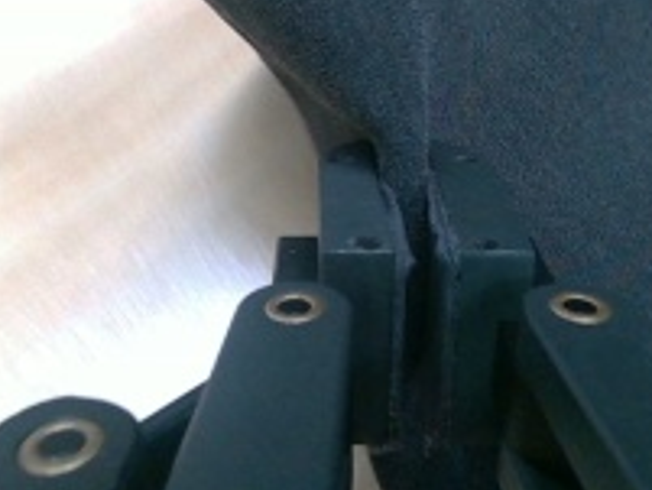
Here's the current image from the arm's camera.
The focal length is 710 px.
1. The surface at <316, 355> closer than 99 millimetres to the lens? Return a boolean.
True
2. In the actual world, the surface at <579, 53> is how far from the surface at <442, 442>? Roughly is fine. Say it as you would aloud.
One hundred one millimetres.
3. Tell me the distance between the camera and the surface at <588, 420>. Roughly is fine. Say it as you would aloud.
Sixty millimetres.
